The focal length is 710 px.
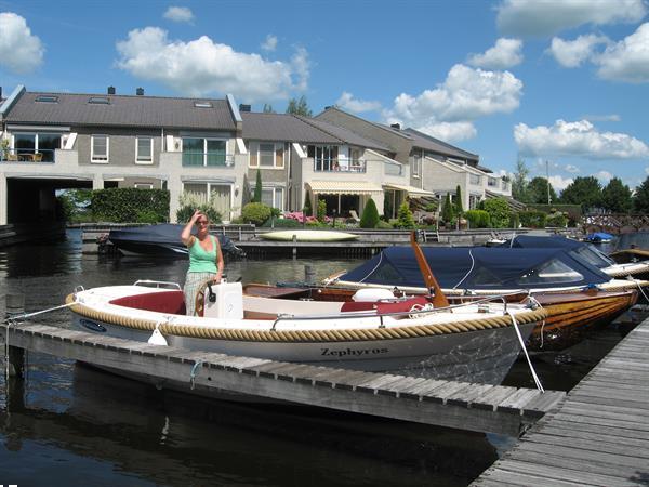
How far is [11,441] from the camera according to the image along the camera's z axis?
28.6 ft

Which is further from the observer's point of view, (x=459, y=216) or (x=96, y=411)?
(x=459, y=216)

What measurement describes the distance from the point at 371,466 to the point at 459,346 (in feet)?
6.19

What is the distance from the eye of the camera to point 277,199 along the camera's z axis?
5016 centimetres

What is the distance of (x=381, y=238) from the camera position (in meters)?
40.7

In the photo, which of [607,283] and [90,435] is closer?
[90,435]

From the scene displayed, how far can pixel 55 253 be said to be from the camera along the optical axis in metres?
36.2

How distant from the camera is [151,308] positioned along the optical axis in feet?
39.4

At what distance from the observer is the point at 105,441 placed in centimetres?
880

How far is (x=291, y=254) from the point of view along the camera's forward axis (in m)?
37.7

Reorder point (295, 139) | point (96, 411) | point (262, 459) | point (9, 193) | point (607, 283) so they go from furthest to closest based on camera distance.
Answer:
1. point (295, 139)
2. point (9, 193)
3. point (607, 283)
4. point (96, 411)
5. point (262, 459)

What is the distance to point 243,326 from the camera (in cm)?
959

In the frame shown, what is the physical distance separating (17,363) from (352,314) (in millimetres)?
5578

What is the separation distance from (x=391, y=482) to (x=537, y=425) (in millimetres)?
1745

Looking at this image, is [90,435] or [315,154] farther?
[315,154]

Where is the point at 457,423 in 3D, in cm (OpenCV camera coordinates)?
(135, 183, 723)

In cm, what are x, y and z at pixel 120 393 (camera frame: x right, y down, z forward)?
(-307, 226, 1070)

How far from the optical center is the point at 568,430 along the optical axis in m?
6.79

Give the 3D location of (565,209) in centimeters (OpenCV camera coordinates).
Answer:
(2611, -370, 7700)

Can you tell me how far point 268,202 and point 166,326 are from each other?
1557 inches

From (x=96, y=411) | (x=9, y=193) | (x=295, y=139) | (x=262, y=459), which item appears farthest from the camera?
(x=295, y=139)

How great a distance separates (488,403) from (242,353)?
368 cm

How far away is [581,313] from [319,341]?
6.79m
